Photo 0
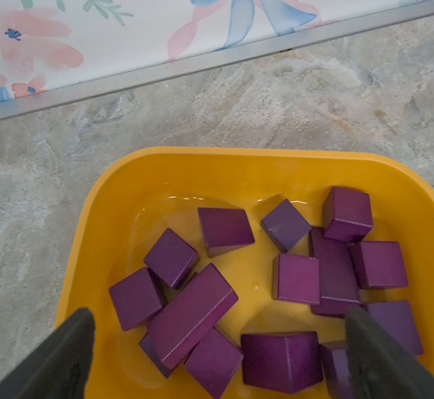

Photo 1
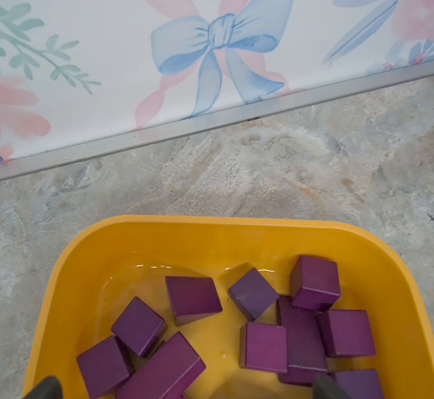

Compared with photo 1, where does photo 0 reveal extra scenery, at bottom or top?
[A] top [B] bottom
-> B
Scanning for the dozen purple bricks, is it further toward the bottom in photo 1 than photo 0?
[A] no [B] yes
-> B
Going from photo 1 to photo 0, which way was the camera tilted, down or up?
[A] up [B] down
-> B
